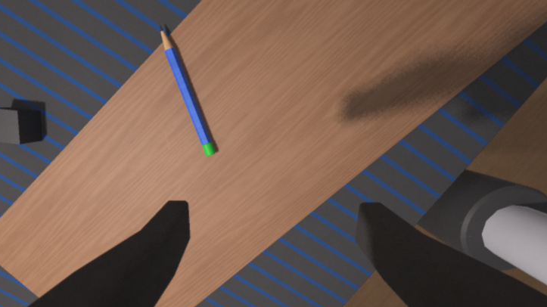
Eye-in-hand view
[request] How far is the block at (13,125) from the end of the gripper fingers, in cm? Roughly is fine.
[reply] About 27 centimeters
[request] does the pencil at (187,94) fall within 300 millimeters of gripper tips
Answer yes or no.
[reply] Yes
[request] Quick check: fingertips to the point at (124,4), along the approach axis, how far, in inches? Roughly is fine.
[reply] About 7 inches
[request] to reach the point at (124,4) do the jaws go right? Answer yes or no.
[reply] No
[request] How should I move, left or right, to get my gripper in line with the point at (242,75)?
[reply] Left
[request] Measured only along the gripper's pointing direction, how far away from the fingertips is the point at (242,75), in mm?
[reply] About 179 millimeters
